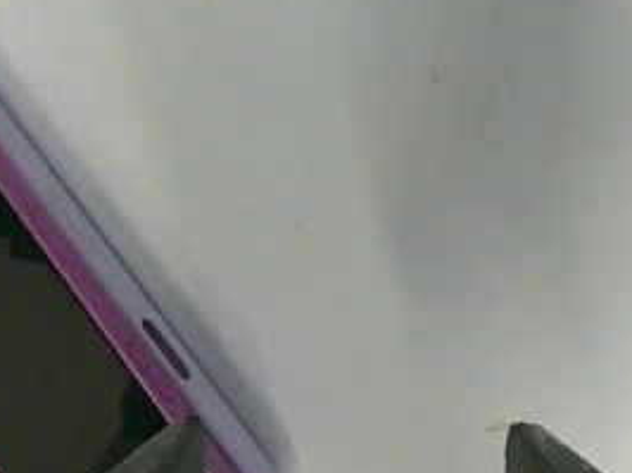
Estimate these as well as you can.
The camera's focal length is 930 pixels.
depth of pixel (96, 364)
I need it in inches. around 9.5 in
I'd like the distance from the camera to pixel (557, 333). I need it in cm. around 21.2 cm
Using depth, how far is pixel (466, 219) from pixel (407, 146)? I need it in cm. around 2.1 cm
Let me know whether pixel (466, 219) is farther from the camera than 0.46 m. no
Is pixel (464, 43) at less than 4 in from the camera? no
